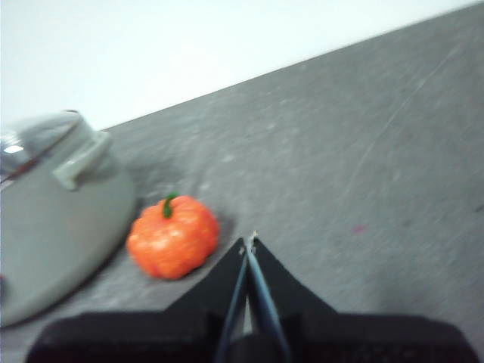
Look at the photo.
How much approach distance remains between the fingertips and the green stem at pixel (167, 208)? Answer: About 17.4 cm along the axis.
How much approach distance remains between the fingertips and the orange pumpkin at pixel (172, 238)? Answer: About 14.6 cm along the axis.
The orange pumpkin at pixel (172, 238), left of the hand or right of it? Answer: Left, that's it.
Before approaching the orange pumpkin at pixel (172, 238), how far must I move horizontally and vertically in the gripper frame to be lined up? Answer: Move the gripper 6.6 cm left and 8.4 cm down.
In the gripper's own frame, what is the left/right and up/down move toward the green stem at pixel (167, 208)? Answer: In the gripper's own frame, pointing the fingers straight at the green stem at pixel (167, 208) calls for a shift of 7.5 cm left and 6.8 cm down.
